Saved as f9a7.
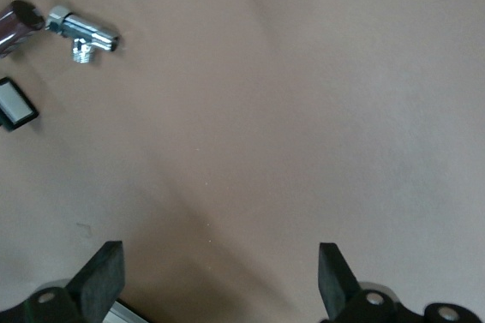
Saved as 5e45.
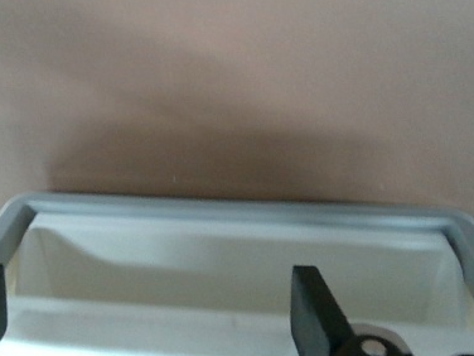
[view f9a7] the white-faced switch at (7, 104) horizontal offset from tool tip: 22.9 centimeters left
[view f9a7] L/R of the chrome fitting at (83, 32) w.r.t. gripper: left
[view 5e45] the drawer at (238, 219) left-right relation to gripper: right
